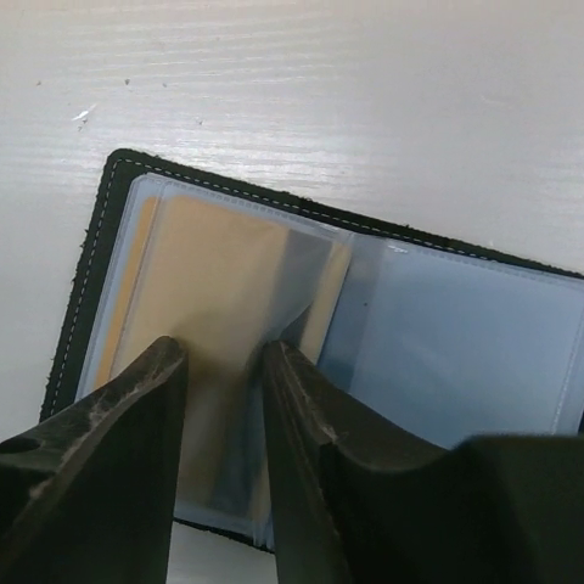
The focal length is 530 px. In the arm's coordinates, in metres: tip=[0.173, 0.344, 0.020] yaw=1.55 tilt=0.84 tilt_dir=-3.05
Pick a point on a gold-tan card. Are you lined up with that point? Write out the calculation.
Gold-tan card: at (219, 268)
Spot straight below the gripper: (226, 352)
Gap right in the image ≈ -0.003 m
Gap up in the image ≈ 0.025 m
Image right, in the arm's axes = (cos(yaw), sin(yaw)) = (cos(1.55), sin(1.55)) = (0.021, 1.000)
Image up, in the arm's axes = (-sin(yaw), cos(yaw)) = (-1.000, 0.021)
Move = gap right × image right + gap up × image up = -0.003 × (0.021, 1.000) + 0.025 × (-1.000, 0.021) = (-0.025, -0.002) m
Target = tip + move = (0.173, 0.344) + (-0.025, -0.002) = (0.148, 0.342) m
Length of the move = √((-0.025)² + (-0.002)²) = 0.025 m
Lined up (within 0.02 m)? 0.025 ≥ 0.02, so no
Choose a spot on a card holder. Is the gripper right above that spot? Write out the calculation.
Card holder: at (476, 341)
Spot straight below the gripper: (226, 352)
Gap right in the image ≈ 0.071 m
Gap up in the image ≈ 0.004 m
Image right, in the arm's axes = (cos(yaw), sin(yaw)) = (cos(1.55), sin(1.55)) = (0.021, 1.000)
Image up, in the arm's axes = (-sin(yaw), cos(yaw)) = (-1.000, 0.021)
Move = gap right × image right + gap up × image up = 0.071 × (0.021, 1.000) + 0.004 × (-1.000, 0.021) = (-0.003, 0.071) m
Target = tip + move = (0.173, 0.344) + (-0.003, 0.071) = (0.170, 0.415) m
Length of the move = √((-0.003)² + 0.071²) = 0.071 m
Lined up (within 0.02 m)? 0.071 ≥ 0.02, so no
